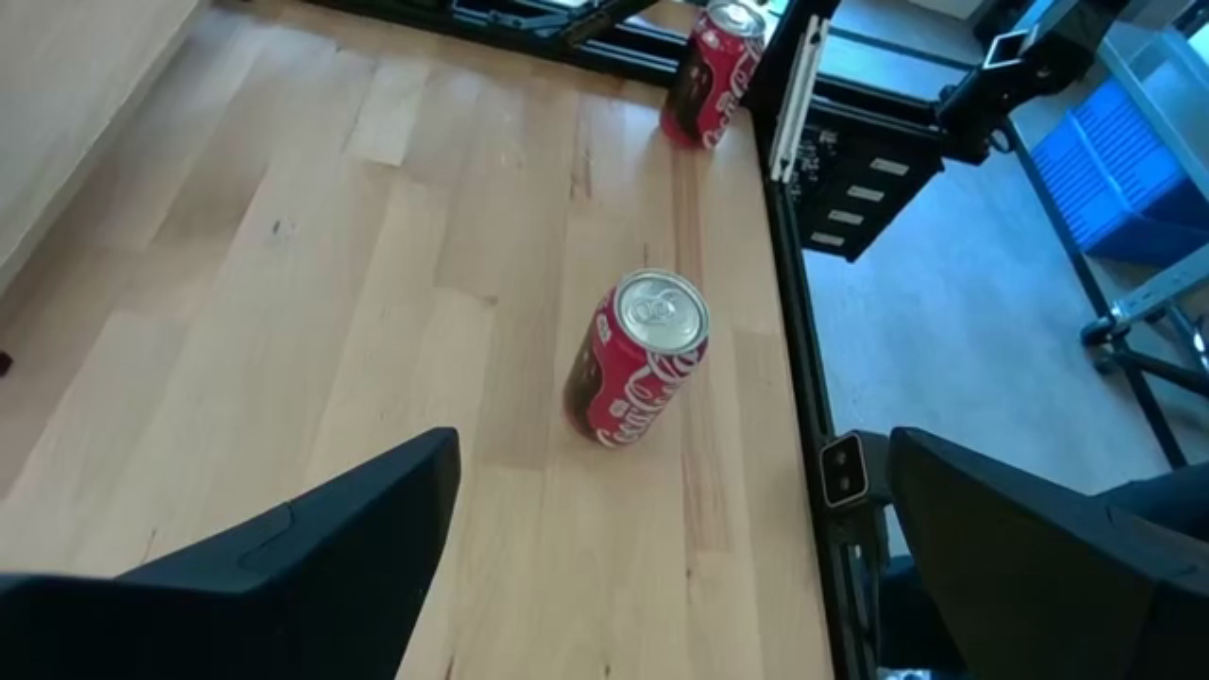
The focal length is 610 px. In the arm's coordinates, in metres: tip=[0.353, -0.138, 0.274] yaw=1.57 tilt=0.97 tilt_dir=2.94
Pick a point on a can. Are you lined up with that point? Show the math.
Can: at (639, 356)
Going straight down, the gripper lands at: (490, 659)
Gap right in the image: about 0.051 m
Gap up in the image: about 0.133 m
Image right, in the arm's axes = (cos(yaw), sin(yaw)) = (cos(1.57), sin(1.57)) = (0.001, 1.000)
Image up, in the arm's axes = (-sin(yaw), cos(yaw)) = (-1.000, 0.001)
Move = gap right * image right + gap up * image up = 0.051 * (0.001, 1.000) + 0.133 * (-1.000, 0.001) = (-0.133, 0.051) m
Goal = tip + move = (0.353, -0.138) + (-0.133, 0.051) = (0.220, -0.087) m
Distance to move = sqrt((-0.133)^2 + 0.051^2) = 0.142 m
Lined up (within 0.02 m)? 0.142 >= 0.02, so no
